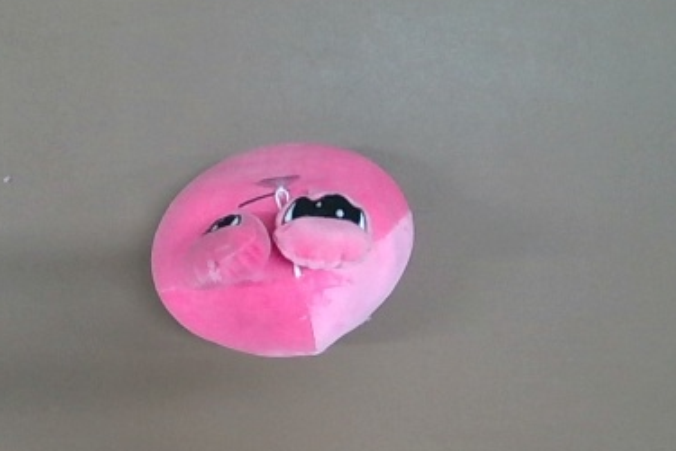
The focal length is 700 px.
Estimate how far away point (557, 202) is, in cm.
56.3
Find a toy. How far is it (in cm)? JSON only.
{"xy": [289, 275], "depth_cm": 43.4}
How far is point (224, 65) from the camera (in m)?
0.55
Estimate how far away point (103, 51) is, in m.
0.55
